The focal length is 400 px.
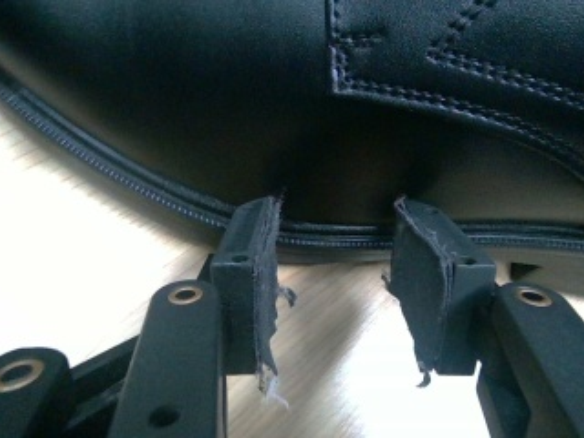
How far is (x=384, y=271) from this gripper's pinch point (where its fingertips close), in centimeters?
4.3

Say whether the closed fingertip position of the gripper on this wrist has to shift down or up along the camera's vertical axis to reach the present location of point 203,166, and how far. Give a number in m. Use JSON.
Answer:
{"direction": "up", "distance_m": 0.022}

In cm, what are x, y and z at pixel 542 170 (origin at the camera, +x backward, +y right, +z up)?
(-11.6, 7.5, 1.4)

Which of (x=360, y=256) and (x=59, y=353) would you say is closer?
(x=59, y=353)

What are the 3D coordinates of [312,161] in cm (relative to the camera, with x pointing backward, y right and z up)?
(-12.2, 0.7, 1.8)

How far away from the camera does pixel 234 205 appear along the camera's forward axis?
4.73 inches

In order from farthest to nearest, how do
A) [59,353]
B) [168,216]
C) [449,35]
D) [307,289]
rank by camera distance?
1. [307,289]
2. [168,216]
3. [449,35]
4. [59,353]

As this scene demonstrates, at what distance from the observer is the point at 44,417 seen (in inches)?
2.10

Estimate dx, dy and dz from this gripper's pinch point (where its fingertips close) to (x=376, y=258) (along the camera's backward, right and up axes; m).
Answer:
(-0.009, 0.015, -0.005)

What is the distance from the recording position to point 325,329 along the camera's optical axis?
0.467ft

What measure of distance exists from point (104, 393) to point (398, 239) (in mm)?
69

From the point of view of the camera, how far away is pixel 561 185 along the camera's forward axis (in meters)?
0.119

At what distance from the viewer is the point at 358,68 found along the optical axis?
4.17 inches

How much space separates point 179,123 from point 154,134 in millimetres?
10

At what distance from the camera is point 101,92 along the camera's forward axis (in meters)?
0.121

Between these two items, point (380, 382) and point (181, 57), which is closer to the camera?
point (181, 57)

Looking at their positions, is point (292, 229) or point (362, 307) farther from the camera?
point (362, 307)

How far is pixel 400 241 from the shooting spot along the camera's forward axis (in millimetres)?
96

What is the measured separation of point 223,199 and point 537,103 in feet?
0.299

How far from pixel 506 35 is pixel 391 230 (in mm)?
60

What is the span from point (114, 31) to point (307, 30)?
2.18 inches

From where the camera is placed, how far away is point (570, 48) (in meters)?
0.099

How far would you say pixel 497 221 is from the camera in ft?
0.381

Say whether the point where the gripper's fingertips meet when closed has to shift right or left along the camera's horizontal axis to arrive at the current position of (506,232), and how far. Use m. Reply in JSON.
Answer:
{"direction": "right", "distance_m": 0.053}

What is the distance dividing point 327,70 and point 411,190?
0.130 feet

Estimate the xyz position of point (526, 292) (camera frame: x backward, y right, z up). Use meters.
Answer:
(-0.072, 0.044, -0.014)

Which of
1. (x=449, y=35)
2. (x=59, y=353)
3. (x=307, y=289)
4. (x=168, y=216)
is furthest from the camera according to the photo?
(x=307, y=289)
